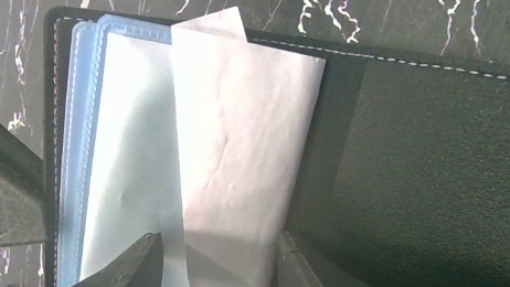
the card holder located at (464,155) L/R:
Right.
